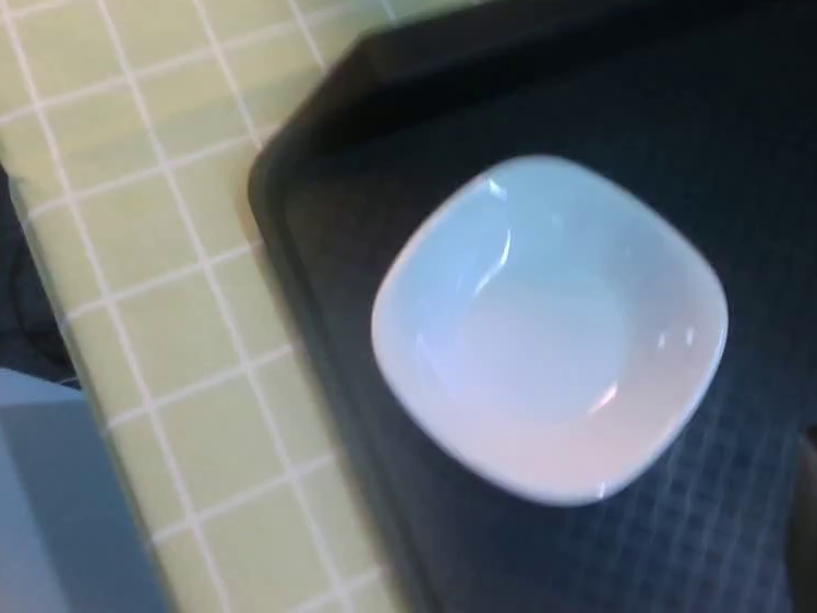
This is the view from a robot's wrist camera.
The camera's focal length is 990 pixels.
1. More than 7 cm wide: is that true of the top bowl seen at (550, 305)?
Yes
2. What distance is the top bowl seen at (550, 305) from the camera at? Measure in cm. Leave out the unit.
41.9
